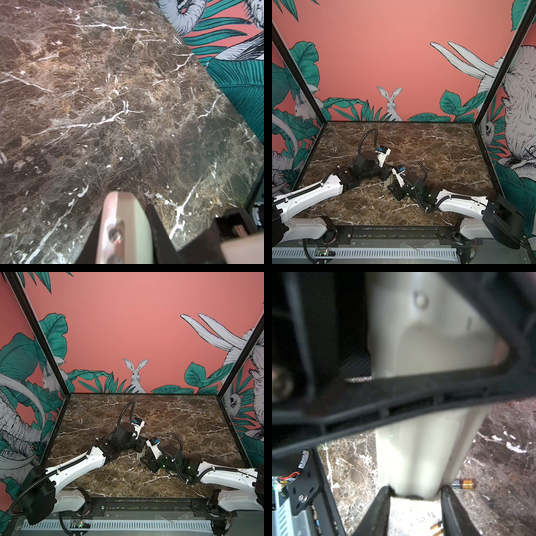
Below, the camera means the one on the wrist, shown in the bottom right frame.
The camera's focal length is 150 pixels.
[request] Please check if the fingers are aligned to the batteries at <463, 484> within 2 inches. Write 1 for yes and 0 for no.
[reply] 0
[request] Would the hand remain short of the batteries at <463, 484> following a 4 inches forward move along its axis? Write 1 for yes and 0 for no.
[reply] 0
